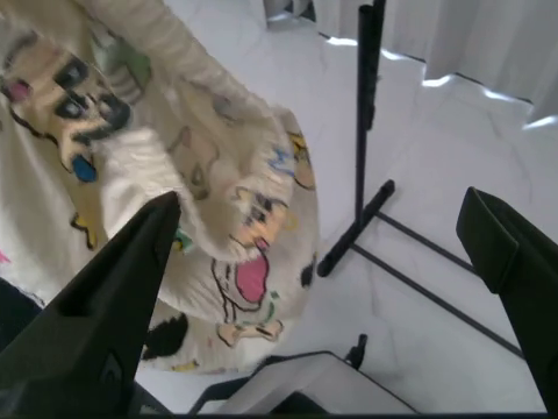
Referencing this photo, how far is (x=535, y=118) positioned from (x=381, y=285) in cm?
83.6

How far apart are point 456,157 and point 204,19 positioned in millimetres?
1408

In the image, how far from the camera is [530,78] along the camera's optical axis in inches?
49.54

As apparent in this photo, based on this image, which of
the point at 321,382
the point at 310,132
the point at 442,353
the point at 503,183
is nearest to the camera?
the point at 321,382

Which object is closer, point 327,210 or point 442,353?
point 442,353

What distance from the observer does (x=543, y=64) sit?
1.199m

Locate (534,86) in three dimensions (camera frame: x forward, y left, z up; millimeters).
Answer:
(1271, -888, 427)

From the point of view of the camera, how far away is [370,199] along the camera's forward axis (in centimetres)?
127.5

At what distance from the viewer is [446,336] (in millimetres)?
1026

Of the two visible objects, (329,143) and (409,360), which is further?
(329,143)

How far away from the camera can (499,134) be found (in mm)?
1312

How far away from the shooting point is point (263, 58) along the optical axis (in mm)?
1702

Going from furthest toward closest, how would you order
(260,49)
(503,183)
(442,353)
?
(260,49) > (503,183) > (442,353)

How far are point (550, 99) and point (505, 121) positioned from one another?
5.86 inches

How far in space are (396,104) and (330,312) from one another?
854mm

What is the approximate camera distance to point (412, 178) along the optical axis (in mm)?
1289

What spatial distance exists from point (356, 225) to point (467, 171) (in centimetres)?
44.7

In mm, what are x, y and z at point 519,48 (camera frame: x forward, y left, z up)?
(1208, -793, 532)

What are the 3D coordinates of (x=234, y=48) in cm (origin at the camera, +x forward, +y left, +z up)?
(176.9, 21.0, 75.6)

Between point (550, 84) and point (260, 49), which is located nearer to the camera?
point (550, 84)

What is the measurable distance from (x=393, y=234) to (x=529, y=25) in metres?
0.771

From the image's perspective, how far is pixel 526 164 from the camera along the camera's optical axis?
4.075ft

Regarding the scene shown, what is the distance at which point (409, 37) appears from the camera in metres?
1.462
